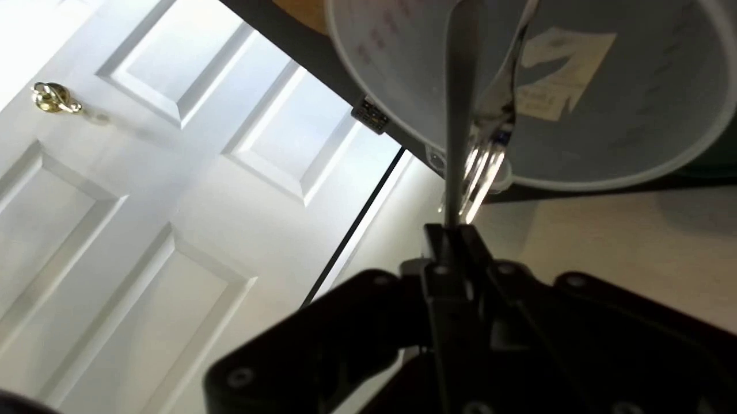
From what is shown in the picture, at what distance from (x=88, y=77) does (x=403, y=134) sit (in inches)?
31.07

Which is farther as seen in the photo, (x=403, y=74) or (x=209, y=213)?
(x=209, y=213)

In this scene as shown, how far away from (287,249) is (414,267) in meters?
0.80

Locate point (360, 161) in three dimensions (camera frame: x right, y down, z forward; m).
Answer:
(-0.023, -0.107, 0.957)

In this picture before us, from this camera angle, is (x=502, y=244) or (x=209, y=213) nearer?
(x=502, y=244)

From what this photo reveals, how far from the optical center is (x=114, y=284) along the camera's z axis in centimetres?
85.0

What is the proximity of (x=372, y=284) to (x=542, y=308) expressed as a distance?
4.4 cm

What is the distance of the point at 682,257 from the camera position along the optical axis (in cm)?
31.5

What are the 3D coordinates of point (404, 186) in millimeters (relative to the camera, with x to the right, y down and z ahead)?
(71, -48, 899)

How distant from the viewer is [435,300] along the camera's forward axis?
10.5cm

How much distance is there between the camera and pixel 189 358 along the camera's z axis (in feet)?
2.77

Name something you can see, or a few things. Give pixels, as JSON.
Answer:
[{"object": "spoon", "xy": [457, 115]}]

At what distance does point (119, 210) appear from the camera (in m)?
0.87

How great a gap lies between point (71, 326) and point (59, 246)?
6.32 inches

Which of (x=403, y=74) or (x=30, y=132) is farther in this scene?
(x=30, y=132)

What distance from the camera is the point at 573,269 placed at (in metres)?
0.40

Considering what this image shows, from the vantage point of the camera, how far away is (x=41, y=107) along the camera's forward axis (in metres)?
0.88

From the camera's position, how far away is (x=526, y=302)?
104mm
